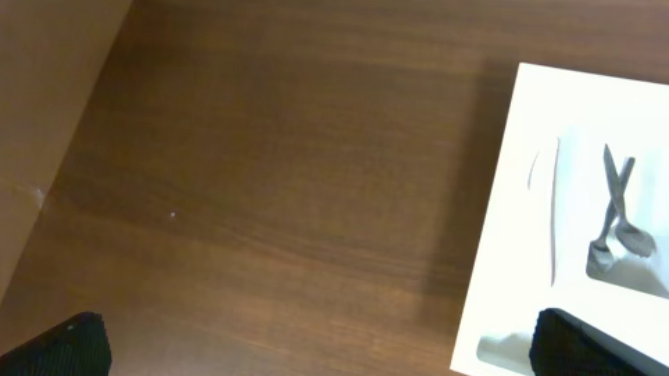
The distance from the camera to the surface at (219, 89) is 62.9 cm.
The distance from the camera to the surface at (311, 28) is 63.4 cm.
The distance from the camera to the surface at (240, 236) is 55.2 cm.
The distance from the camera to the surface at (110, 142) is 63.6 cm.
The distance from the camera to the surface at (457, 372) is 46.2 cm.
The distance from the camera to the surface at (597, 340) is 7.8 cm.
